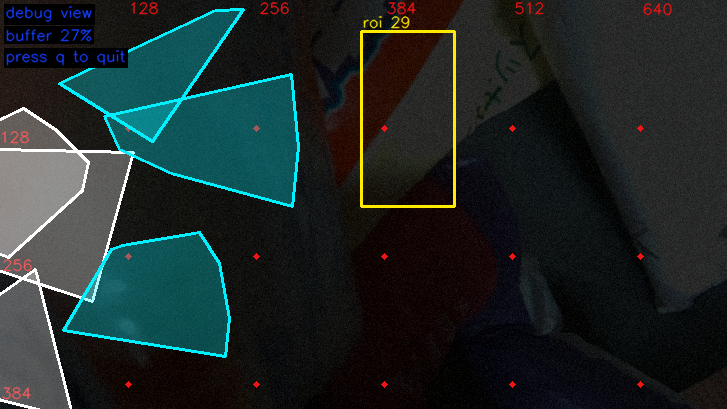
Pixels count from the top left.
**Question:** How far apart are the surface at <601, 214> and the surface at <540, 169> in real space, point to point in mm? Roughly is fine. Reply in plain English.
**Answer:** Roughly 25 mm in a straight line.

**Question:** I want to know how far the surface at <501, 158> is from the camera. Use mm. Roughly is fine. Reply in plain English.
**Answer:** That's 102 mm.

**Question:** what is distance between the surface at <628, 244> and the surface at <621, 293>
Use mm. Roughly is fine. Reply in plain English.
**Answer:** That's roughly 18 mm.

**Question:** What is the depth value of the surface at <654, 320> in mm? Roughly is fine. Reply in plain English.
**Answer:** 122 mm.

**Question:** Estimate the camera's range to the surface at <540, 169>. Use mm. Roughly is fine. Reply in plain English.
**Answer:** Somewhere near 103 mm.

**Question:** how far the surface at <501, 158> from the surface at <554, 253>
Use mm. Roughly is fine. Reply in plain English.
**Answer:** It comes to 37 mm.

